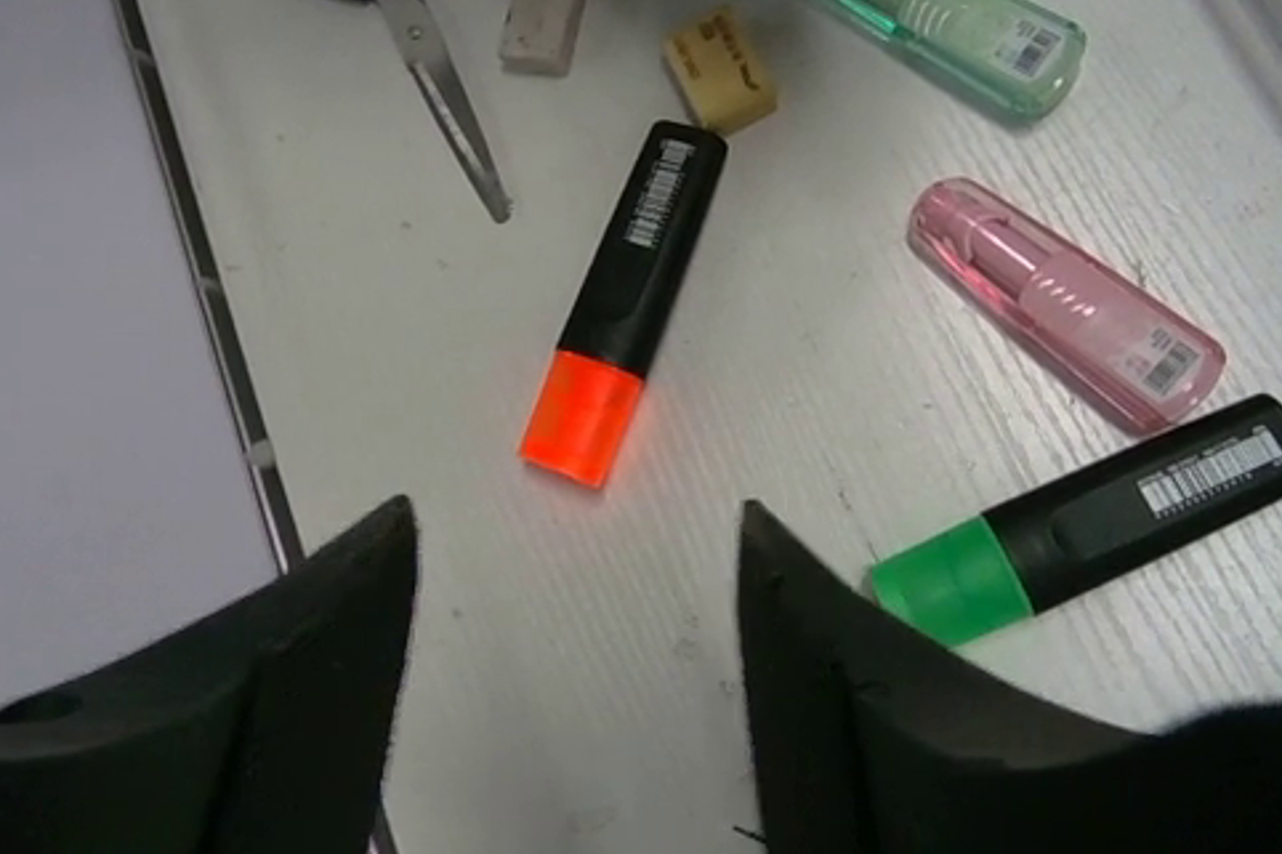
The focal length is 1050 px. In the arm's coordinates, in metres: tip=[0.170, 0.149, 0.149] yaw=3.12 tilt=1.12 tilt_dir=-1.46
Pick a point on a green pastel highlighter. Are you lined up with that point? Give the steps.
Green pastel highlighter: pixel (942, 14)
Spot straight below the gripper: (732, 576)
Error right in the image ≈ 0.063 m
Error up in the image ≈ 0.147 m
Image right, in the arm's axes = (cos(yaw), sin(yaw)) = (cos(3.12), sin(3.12)) = (-1.000, 0.022)
Image up, in the arm's axes = (-sin(yaw), cos(yaw)) = (-0.022, -1.000)
Move = error right · image right + error up · image up = 0.063 · (-1.000, 0.022) + 0.147 · (-0.022, -1.000) = (-0.066, -0.146) m
Target = tip + move = (0.170, 0.149) + (-0.066, -0.146) = (0.104, 0.003) m
Distance to move = √((-0.066)² + (-0.146)²) = 0.160 m
Lined up (within 0.02 m)? 0.160 ≥ 0.02, so no
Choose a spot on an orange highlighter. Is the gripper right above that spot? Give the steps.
Orange highlighter: pixel (623, 301)
Spot straight below the gripper: (732, 576)
Error right in the image ≈ -0.027 m
Error up in the image ≈ 0.074 m
Image right, in the arm's axes = (cos(yaw), sin(yaw)) = (cos(3.12), sin(3.12)) = (-1.000, 0.022)
Image up, in the arm's axes = (-sin(yaw), cos(yaw)) = (-0.022, -1.000)
Move = error right · image right + error up · image up = -0.027 · (-1.000, 0.022) + 0.074 · (-0.022, -1.000) = (0.025, -0.075) m
Target = tip + move = (0.170, 0.149) + (0.025, -0.075) = (0.195, 0.074) m
Distance to move = √(0.025² + (-0.075)²) = 0.079 m
Lined up (within 0.02 m)? 0.079 ≥ 0.02, so no
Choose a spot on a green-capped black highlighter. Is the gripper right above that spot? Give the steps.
Green-capped black highlighter: pixel (1097, 514)
Spot straight below the gripper: (732, 576)
Error right in the image ≈ 0.090 m
Error up in the image ≈ 0.013 m
Image right, in the arm's axes = (cos(yaw), sin(yaw)) = (cos(3.12), sin(3.12)) = (-1.000, 0.022)
Image up, in the arm's axes = (-sin(yaw), cos(yaw)) = (-0.022, -1.000)
Move = error right · image right + error up · image up = 0.090 · (-1.000, 0.022) + 0.013 · (-0.022, -1.000) = (-0.090, -0.011) m
Target = tip + move = (0.170, 0.149) + (-0.090, -0.011) = (0.080, 0.138) m
Distance to move = √((-0.090)² + (-0.011)²) = 0.091 m
Lined up (within 0.02 m)? 0.091 ≥ 0.02, so no
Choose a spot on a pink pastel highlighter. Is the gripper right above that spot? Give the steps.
Pink pastel highlighter: pixel (1067, 301)
Spot straight below the gripper: (732, 576)
Error right in the image ≈ 0.088 m
Error up in the image ≈ 0.065 m
Image right, in the arm's axes = (cos(yaw), sin(yaw)) = (cos(3.12), sin(3.12)) = (-1.000, 0.022)
Image up, in the arm's axes = (-sin(yaw), cos(yaw)) = (-0.022, -1.000)
Move = error right · image right + error up · image up = 0.088 · (-1.000, 0.022) + 0.065 · (-0.022, -1.000) = (-0.089, -0.063) m
Target = tip + move = (0.170, 0.149) + (-0.089, -0.063) = (0.081, 0.086) m
Distance to move = √((-0.089)² + (-0.063)²) = 0.109 m
Lined up (within 0.02 m)? 0.109 ≥ 0.02, so no
